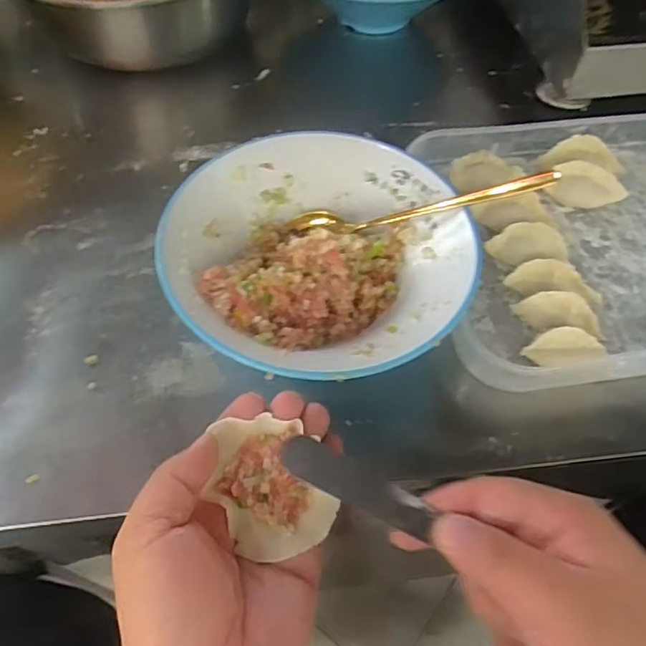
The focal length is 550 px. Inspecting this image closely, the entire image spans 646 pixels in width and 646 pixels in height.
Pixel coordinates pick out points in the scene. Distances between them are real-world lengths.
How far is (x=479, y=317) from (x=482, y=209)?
0.098 metres

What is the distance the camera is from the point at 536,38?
50.9cm

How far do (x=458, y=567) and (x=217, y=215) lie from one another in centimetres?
26.5

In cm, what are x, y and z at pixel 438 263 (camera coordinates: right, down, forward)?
(7.6, -3.9, 36.3)

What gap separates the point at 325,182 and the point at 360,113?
0.351 m

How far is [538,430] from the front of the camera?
1.171ft

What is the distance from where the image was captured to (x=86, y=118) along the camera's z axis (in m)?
0.571

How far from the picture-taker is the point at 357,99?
0.708m

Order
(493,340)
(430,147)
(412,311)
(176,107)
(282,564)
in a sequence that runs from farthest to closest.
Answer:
(176,107) > (430,147) > (493,340) > (412,311) > (282,564)

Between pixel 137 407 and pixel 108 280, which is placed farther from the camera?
pixel 108 280

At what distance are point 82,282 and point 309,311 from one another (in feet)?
0.583

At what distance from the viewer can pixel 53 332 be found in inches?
14.98

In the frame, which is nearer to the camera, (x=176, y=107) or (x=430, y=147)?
(x=430, y=147)

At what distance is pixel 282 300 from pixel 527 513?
0.184m

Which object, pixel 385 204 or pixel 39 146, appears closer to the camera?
pixel 385 204

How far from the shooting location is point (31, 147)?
48.5 cm

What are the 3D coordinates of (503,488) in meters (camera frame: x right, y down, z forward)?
(0.080, 0.074, 0.245)

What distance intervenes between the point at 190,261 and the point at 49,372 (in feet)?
0.394

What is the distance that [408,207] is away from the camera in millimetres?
395

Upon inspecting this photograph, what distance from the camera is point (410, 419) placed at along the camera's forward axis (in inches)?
14.08

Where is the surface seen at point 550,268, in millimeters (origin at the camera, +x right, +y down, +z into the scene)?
(160, -38, 389)

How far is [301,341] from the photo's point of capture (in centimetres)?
33.4

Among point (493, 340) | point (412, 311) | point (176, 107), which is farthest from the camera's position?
point (176, 107)
